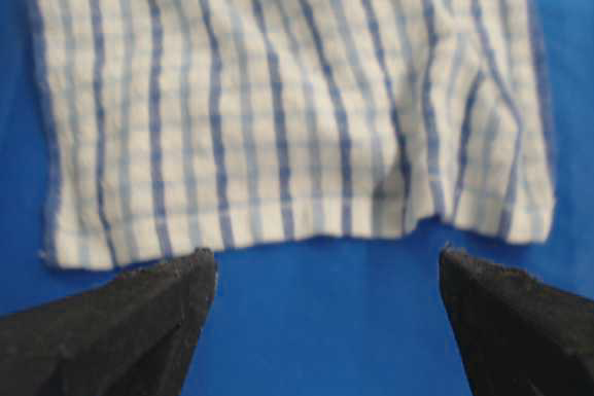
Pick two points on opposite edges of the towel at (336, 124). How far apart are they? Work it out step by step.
Actual size ≈ 23.8 cm
Edges: (53, 135), (542, 117)
Size in the image = sqrt((542 - 53)^2 + (135 - 117)^2) = 489 px
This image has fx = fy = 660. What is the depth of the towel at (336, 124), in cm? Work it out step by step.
Distance = focal length * actual size / size in the image = 660 * 23.8 / 489 = 32.1 cm
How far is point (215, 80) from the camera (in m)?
0.318
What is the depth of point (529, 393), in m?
0.129
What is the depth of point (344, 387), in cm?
28.2
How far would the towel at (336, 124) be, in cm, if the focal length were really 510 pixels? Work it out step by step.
Distance = focal length * actual size / size in the image = 510 * 23.8 / 489 = 24.8 cm
